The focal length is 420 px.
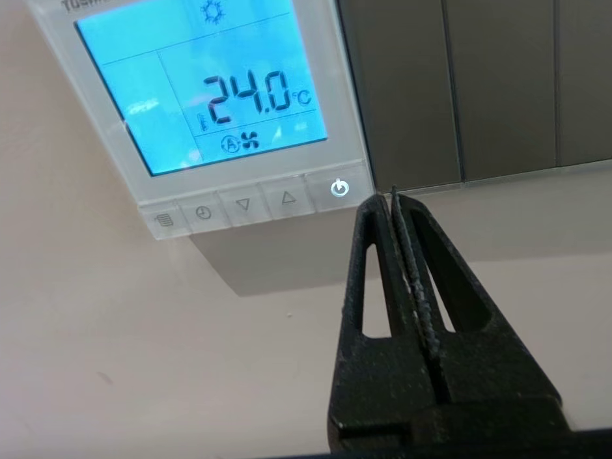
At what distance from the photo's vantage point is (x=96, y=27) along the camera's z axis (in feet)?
0.405

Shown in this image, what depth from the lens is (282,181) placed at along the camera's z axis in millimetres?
139

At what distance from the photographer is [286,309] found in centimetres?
19.1

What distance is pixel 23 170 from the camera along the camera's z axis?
0.564ft

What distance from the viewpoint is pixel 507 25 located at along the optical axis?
0.352 feet

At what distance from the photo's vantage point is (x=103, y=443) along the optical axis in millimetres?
277

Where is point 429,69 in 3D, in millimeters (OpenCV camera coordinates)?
(35, -45, 116)

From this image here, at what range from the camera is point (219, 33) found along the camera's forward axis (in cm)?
12.0

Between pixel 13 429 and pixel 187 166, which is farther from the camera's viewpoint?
pixel 13 429

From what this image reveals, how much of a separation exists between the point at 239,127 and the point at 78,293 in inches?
5.05

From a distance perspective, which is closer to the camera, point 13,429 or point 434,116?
point 434,116

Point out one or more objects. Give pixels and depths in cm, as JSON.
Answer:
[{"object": "buttons", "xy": [243, 205], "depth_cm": 14.6}, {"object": "power key", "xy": [338, 188], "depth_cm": 13.7}]

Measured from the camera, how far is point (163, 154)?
0.464 ft

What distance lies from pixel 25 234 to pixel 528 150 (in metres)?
0.202

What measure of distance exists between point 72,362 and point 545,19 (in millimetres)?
263

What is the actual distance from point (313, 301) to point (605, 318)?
0.125 m

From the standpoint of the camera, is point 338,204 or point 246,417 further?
point 246,417

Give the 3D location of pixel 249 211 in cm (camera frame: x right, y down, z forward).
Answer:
(-1.9, -0.6, 14.7)
